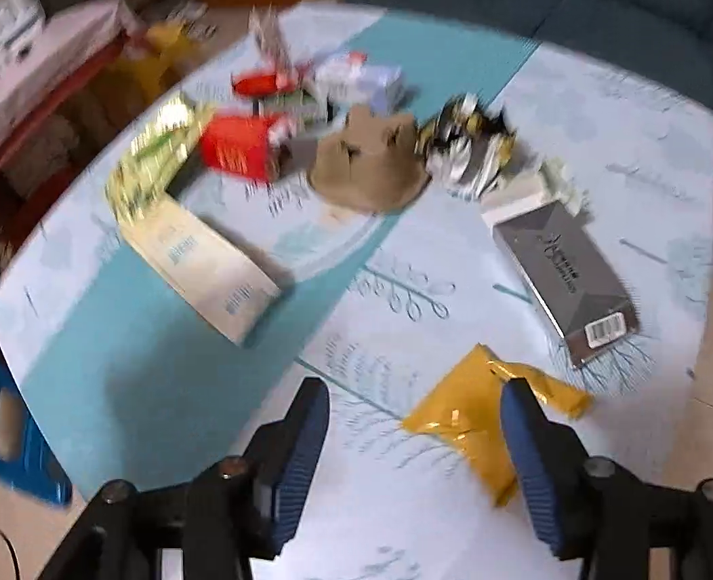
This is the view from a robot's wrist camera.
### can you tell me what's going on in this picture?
a black gripper is held over a table scattered with small boxes, crumpled wrappers and a brown molded piece.

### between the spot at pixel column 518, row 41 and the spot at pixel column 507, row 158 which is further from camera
That's the spot at pixel column 518, row 41.

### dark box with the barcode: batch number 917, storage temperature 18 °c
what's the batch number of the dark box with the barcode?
batch number 917

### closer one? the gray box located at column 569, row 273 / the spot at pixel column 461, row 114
Pretty sure it's the gray box located at column 569, row 273.

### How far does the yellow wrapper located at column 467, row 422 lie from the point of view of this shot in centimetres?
21.9 centimetres.

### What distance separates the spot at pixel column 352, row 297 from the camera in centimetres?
The camera is 28.9 centimetres from the spot at pixel column 352, row 297.

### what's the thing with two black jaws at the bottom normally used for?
it's used for gripping and picking things up.

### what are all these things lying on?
they're on a table with a white and teal cover that has plant drawings on it.

